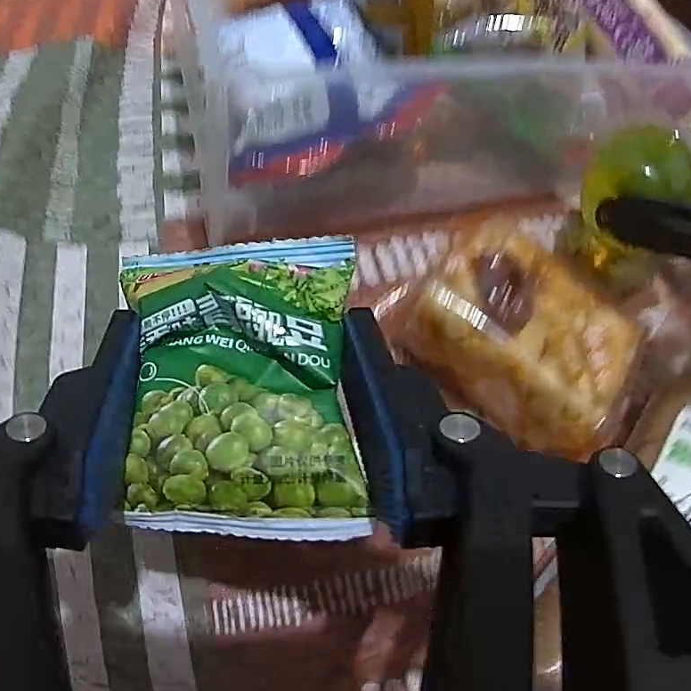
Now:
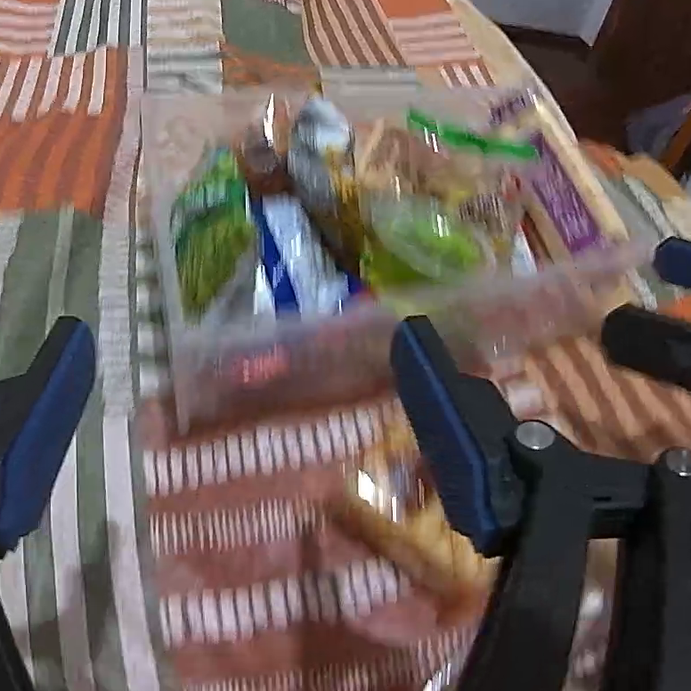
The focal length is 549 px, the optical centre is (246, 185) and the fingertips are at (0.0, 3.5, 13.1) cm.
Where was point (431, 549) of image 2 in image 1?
[535, 371]
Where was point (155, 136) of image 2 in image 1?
out of view
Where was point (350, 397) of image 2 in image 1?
[415, 218]
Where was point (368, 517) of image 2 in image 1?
[453, 333]
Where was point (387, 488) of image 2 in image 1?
[475, 297]
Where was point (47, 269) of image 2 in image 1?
[61, 92]
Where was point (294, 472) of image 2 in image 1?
[351, 288]
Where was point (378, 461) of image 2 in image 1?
[461, 265]
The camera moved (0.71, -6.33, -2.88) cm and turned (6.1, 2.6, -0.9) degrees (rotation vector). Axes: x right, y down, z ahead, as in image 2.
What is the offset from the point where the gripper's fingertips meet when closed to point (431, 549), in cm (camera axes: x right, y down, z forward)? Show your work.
In image 1: (535, 371)
Lens distortion: too large to triangulate
Depth by eye: about 15.4 cm
Right of the camera: about 6.5 cm
Down from the camera: about 12.8 cm
Offset = (right, down, depth) - fingertips = (6.5, 12.8, 15.4) - (0.0, 3.5, 13.1) = (6.5, 9.3, 2.3) cm
Would closing now pinch that exact spot? no
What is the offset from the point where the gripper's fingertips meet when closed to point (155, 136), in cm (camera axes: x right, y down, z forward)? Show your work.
In image 1: out of view, so can't triangulate
Depth by eye: about 27.1 cm
Right of the camera = (x - centre x) * depth / focal length = (155 - 246) * 27.1 / 549 = -4.5 cm
Down from the camera = (y - centre y) * depth / focal length = (136 - 185) * 27.1 / 549 = -2.4 cm
Offset = (right, down, depth) - fingertips = (-4.5, -2.4, 27.1) - (0.0, 3.5, 13.1) = (-4.5, -5.9, 14.0) cm
Would closing now pinch that exact spot? no
